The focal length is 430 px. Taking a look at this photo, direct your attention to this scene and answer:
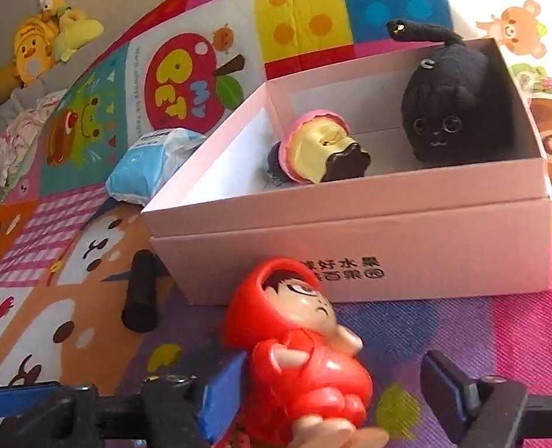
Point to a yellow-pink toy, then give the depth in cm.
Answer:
(316, 153), 27.8 cm

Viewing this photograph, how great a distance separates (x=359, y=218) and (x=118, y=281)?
0.220 metres

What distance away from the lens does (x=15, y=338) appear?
12.71 inches

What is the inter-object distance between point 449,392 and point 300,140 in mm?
219

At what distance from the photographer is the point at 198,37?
47.1 centimetres

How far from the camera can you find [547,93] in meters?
0.338

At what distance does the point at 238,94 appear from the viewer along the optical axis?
0.465 metres

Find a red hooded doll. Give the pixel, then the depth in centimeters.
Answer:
[304,357], 12.4 centimeters

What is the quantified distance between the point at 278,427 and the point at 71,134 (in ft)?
1.912

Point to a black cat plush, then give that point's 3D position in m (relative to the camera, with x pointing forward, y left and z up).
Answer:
[456, 112], at (0.239, -0.106, 0.068)

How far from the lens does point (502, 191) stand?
0.150 m

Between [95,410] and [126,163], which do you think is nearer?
[95,410]

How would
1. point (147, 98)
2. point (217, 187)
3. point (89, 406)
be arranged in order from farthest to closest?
point (147, 98) > point (217, 187) > point (89, 406)

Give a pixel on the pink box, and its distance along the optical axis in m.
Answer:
(386, 235), 0.177 m

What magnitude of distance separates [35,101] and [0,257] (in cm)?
112.0

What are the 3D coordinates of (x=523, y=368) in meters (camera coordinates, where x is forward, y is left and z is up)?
(0.143, -0.096, -0.056)

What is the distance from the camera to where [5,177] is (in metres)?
1.150

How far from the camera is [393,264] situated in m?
0.186

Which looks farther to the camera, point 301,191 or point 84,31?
point 84,31

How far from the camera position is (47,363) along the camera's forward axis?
0.897 feet

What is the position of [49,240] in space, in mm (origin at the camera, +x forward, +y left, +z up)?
(468, 270, -15)
